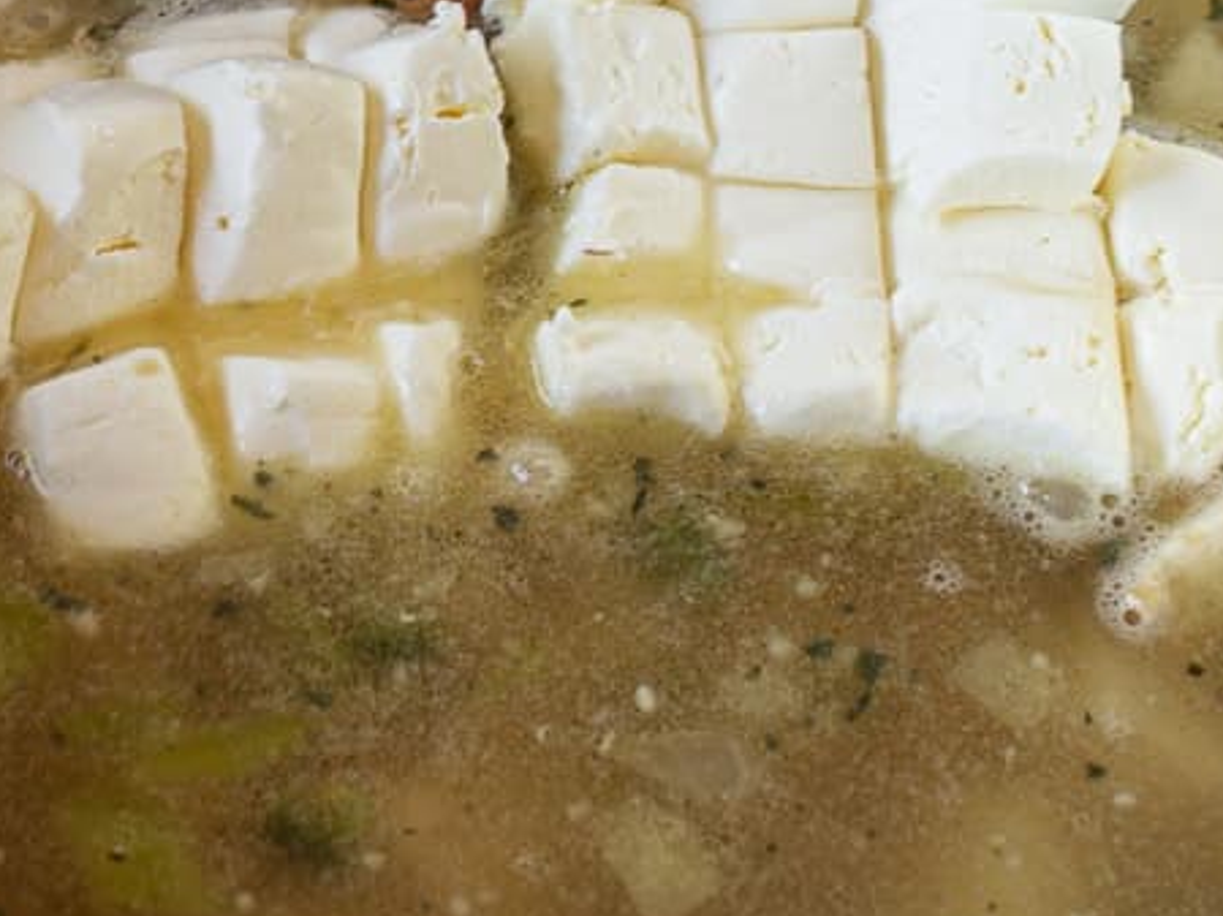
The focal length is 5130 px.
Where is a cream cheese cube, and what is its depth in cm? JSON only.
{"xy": [93, 199], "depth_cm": 44.1}
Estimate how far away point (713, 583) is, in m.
0.44
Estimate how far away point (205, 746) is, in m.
0.43
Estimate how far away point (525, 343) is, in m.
0.45
